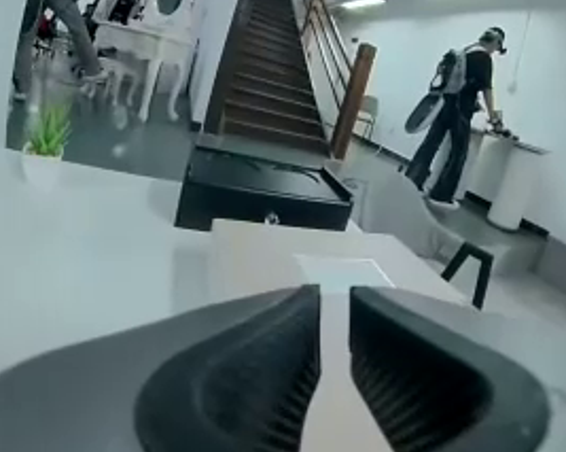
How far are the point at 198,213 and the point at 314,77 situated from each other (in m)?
4.447

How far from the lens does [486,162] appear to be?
289.2cm

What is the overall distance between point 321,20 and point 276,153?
2.695 m

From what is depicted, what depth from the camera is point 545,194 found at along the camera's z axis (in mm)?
2373

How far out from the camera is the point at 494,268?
2.263 m

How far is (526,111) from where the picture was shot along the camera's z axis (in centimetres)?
244.2

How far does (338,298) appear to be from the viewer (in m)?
0.300

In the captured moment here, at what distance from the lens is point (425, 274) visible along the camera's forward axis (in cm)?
35.7

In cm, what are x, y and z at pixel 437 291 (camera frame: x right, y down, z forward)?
(16.2, 7.7, 32.8)

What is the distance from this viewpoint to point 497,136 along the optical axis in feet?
8.663

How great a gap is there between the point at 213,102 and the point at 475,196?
285.9 cm

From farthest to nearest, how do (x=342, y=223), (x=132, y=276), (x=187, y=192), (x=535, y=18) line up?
(x=535, y=18)
(x=342, y=223)
(x=187, y=192)
(x=132, y=276)

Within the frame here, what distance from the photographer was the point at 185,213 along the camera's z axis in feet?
1.419

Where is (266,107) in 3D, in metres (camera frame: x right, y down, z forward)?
(-0.221, -1.341, 3.506)

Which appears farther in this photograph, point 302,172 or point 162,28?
point 162,28

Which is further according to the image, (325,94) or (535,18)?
(325,94)

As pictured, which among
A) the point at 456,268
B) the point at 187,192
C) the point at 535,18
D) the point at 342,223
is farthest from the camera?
the point at 535,18

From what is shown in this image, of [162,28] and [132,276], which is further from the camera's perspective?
[162,28]

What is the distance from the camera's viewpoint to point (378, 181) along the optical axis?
945mm

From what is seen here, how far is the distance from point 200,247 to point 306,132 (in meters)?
3.367

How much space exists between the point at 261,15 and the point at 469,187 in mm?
4147

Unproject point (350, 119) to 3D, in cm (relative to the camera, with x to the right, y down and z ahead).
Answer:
(72.8, -113.5, 328.0)
